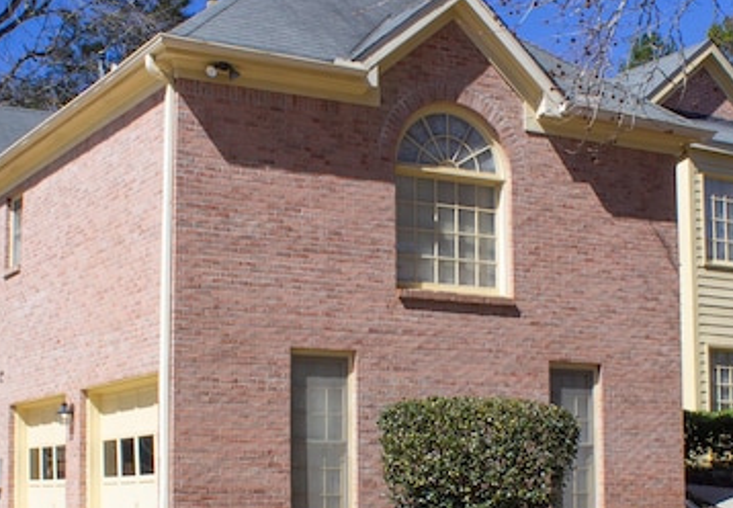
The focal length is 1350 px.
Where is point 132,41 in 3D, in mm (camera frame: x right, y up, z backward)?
(-6616, 5980, -37925)

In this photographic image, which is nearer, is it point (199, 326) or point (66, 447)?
point (199, 326)

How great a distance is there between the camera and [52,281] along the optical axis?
60.4 ft

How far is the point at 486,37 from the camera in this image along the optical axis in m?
17.3

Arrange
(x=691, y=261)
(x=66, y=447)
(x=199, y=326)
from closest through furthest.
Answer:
1. (x=199, y=326)
2. (x=66, y=447)
3. (x=691, y=261)

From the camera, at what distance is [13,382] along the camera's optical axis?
1959 cm

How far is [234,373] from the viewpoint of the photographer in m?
14.8

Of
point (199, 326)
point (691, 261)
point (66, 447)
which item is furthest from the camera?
point (691, 261)

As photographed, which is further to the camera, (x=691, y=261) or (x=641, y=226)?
(x=691, y=261)

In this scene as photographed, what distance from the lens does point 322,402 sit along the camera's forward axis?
15.5 metres

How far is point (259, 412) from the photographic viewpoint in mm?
14863

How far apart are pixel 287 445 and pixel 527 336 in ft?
12.2

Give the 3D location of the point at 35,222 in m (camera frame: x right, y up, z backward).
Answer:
(-4.72, 0.45, -19.10)

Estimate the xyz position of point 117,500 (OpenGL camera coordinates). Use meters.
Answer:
(-3.01, -2.99, -16.22)

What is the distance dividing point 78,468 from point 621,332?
7.24 metres

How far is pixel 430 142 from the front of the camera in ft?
55.5

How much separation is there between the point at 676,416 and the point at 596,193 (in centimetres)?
319

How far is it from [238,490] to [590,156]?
22.1 ft

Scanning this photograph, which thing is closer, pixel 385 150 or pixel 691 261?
pixel 385 150

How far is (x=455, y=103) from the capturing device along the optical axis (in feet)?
55.8

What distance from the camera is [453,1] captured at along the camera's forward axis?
1682cm

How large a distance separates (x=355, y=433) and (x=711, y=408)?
36.5 feet

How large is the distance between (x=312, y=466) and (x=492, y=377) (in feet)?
8.89
